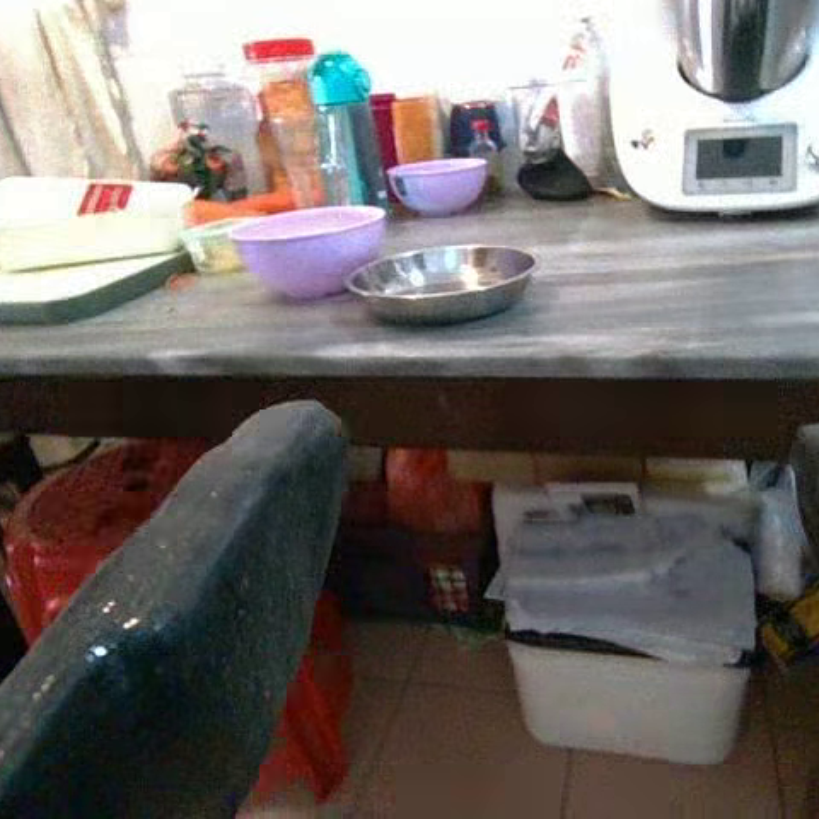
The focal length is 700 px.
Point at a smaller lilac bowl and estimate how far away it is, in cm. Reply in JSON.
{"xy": [439, 181], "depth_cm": 89.7}
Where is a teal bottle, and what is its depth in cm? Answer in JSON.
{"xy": [343, 103], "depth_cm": 82.5}
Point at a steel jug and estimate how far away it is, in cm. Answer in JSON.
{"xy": [744, 94], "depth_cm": 76.0}
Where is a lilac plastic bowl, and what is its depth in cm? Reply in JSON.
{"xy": [309, 248], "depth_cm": 57.1}
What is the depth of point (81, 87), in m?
1.136
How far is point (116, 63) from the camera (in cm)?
115.4
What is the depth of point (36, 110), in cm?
114.9
